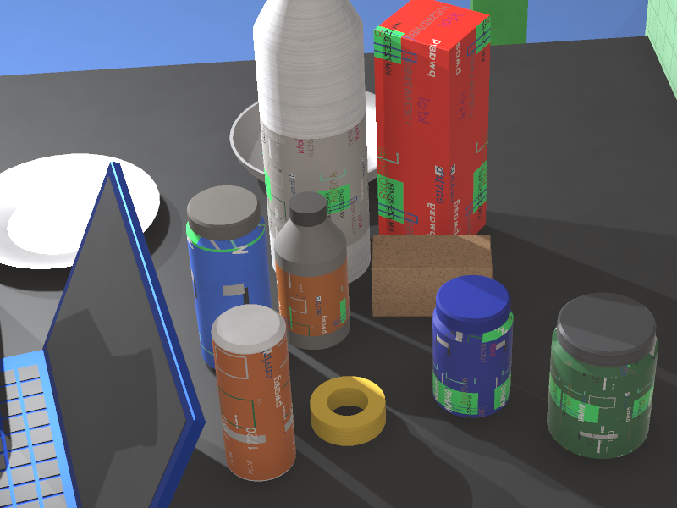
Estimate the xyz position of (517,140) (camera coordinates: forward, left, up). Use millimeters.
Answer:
(1473, -176, 112)

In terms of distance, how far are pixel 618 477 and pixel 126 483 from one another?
36.5 centimetres

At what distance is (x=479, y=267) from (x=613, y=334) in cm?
18.3

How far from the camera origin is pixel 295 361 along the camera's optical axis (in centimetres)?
122.3

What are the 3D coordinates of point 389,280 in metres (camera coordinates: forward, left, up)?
(1.240, -0.042, -0.022)

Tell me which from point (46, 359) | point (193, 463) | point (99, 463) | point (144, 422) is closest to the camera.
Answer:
point (144, 422)

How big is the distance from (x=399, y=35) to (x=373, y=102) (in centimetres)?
26.3

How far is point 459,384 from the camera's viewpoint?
1.136 m

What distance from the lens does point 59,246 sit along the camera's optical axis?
135.5cm

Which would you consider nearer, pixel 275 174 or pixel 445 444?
pixel 445 444

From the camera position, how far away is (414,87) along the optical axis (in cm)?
123.1

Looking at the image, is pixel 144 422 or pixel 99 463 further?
pixel 99 463

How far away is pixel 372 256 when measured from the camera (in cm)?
124.7

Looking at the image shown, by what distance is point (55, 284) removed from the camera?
1318 mm

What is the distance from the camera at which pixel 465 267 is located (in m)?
1.230

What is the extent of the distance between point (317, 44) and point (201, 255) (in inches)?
7.32

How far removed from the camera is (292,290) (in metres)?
1.202
